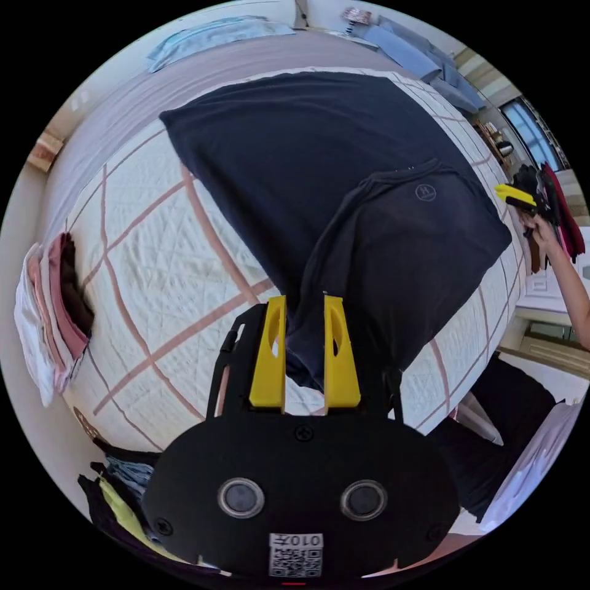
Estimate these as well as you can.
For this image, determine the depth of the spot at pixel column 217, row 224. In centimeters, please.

16.6 centimeters

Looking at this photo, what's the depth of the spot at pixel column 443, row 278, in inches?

7.6 inches

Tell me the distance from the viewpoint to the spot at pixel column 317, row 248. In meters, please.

0.173 meters

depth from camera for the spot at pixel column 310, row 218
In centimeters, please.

17.3 centimeters

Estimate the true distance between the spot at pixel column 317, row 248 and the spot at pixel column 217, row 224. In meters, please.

0.112 meters

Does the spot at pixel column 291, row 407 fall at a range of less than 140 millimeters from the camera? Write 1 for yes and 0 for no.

0

